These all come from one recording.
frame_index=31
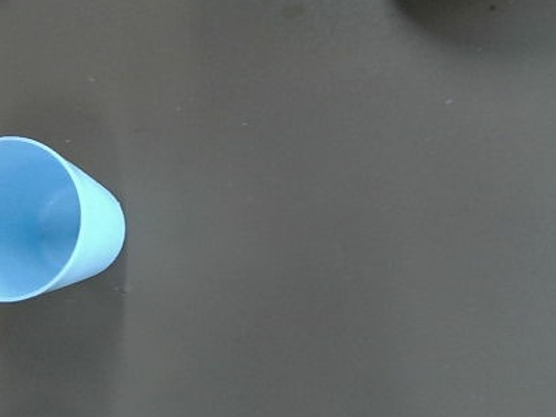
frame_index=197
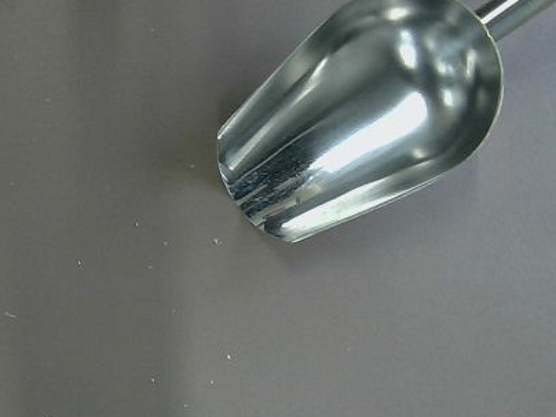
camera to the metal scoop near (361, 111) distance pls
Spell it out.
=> thirteen inches
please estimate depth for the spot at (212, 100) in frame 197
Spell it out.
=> fourteen inches
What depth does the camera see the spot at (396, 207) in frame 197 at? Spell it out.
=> fourteen inches
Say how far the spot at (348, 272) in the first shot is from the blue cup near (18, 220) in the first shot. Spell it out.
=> seven inches
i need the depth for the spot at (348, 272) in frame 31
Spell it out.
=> fourteen inches
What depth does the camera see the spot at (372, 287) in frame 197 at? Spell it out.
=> fourteen inches
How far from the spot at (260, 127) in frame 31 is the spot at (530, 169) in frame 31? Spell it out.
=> six inches
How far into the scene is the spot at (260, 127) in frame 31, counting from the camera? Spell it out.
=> fourteen inches
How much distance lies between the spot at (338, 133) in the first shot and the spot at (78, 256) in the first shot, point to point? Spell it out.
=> six inches
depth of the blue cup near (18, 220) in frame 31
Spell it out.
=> fourteen inches
